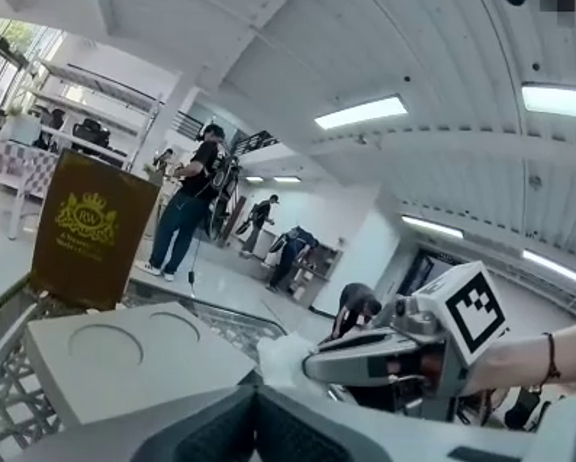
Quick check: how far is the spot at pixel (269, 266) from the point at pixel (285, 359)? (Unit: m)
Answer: about 4.49 m
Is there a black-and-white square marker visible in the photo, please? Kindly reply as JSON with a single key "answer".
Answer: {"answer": "yes"}
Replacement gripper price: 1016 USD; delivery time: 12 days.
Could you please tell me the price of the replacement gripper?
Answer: The replacement gripper costs 1016 USD.
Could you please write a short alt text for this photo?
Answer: A tilted wide-angle view of a bright indoor workspace with several people, seen from behind a dark gripper.
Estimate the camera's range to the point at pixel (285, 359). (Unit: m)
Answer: about 0.18 m
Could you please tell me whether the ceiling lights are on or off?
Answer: Switched on
